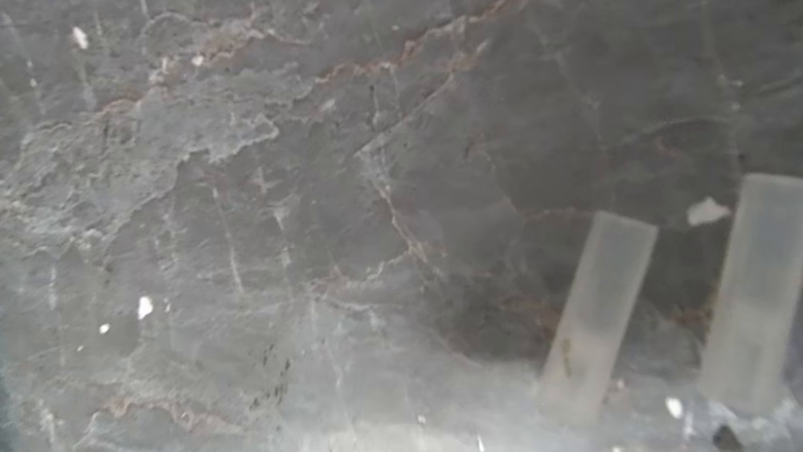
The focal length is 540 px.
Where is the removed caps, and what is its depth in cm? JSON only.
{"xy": [759, 290], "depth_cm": 10.5}
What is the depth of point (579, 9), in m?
0.11
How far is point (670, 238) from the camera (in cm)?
10.9
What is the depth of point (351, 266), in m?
0.13
